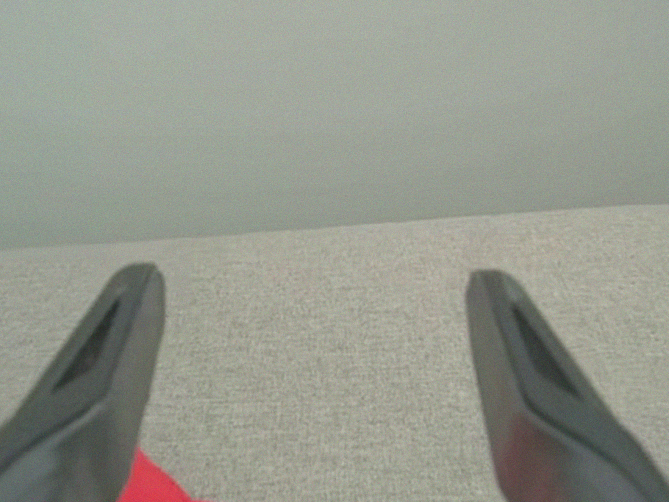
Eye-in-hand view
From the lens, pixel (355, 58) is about 0.605 meters away.
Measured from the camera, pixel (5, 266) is 0.458 meters away.
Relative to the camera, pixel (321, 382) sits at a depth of 0.349 meters.
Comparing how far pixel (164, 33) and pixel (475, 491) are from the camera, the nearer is pixel (475, 491).
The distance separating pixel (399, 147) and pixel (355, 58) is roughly 0.088 meters.
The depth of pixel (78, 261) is 0.460 meters.
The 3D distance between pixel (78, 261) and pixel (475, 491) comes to 0.278 meters.
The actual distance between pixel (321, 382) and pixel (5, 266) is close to 0.229 meters.
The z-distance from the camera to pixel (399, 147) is 0.650 meters.
